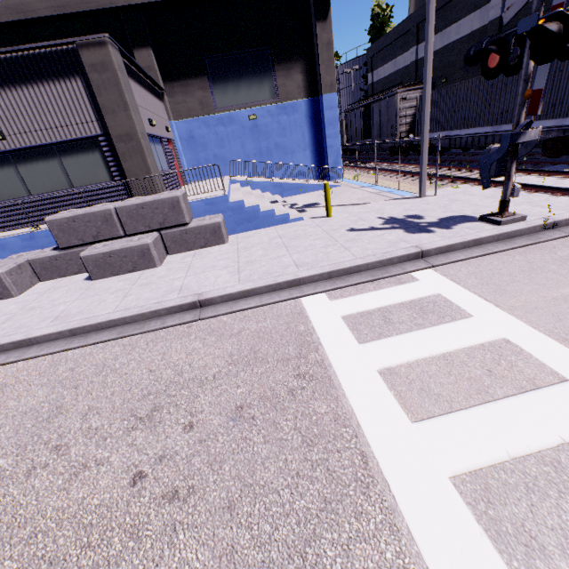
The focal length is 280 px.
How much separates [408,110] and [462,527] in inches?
1026

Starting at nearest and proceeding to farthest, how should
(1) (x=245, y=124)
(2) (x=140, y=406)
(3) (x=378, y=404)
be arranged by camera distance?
1. (3) (x=378, y=404)
2. (2) (x=140, y=406)
3. (1) (x=245, y=124)

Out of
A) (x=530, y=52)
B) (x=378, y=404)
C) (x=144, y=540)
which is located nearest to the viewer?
(x=144, y=540)

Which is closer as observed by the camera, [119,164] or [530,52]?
[530,52]

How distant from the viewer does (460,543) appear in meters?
2.12

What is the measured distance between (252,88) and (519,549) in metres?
20.6

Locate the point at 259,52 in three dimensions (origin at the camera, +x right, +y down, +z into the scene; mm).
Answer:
(-1460, -13394, 16391)

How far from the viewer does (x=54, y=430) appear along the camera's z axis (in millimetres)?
3746

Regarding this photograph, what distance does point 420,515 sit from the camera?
7.57 feet

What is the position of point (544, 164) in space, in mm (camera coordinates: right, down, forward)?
(11397, -5280, 12469)

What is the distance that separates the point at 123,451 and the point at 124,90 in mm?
10827

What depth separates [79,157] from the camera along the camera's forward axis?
33.3 feet

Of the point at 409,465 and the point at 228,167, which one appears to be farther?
the point at 228,167

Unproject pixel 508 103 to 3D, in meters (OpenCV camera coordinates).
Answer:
(10.63, -8.61, 13.53)

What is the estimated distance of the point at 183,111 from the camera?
55.4 ft

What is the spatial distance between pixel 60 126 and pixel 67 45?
7.78ft

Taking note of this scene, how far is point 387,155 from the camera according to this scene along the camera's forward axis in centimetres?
2869

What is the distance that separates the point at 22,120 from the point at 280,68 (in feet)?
44.0

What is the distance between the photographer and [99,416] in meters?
3.84

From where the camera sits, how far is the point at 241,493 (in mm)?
2676

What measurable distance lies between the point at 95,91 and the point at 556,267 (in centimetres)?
1325

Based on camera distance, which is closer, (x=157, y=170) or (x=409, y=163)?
(x=157, y=170)

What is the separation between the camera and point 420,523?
7.42 ft
